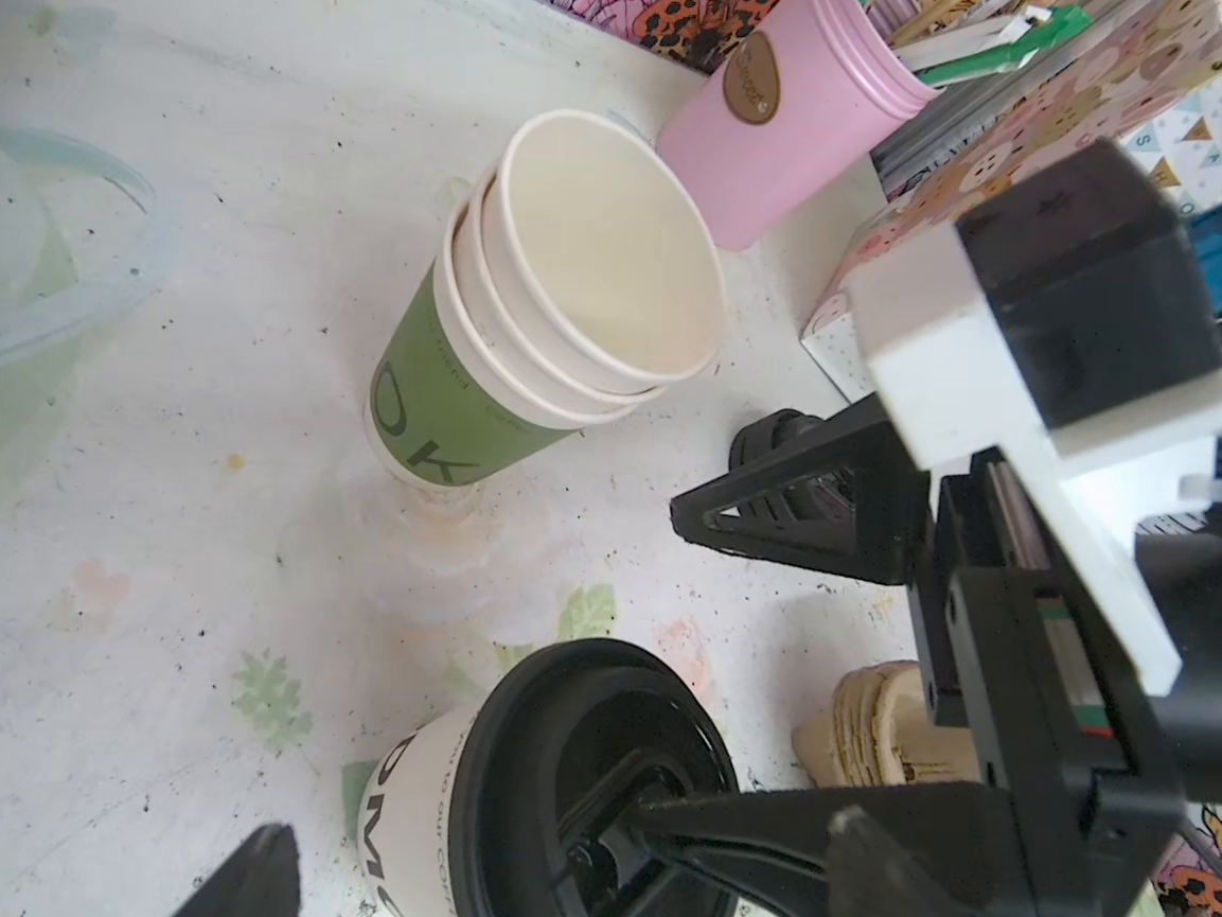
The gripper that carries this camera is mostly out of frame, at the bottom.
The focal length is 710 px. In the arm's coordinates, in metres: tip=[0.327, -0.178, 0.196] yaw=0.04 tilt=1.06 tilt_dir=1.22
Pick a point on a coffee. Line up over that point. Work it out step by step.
Coffee: at (402, 840)
Going straight down, the gripper lands at: (243, 863)
Error right in the image ≈ 0.030 m
Error up in the image ≈ 0.006 m
Image right, in the arm's axes = (cos(yaw), sin(yaw)) = (cos(0.04), sin(0.04)) = (0.999, 0.040)
Image up, in the arm's axes = (-sin(yaw), cos(yaw)) = (-0.040, 0.999)
Move = error right * image right + error up * image up = 0.030 * (0.999, 0.040) + 0.006 * (-0.040, 0.999) = (0.030, 0.007) m
Goal = tip + move = (0.327, -0.178) + (0.030, 0.007) = (0.357, -0.171) m
Length of the move = sqrt(0.030^2 + 0.007^2) = 0.031 m
Lined up before the move (within 0.02 m)? 0.031 >= 0.02, so no
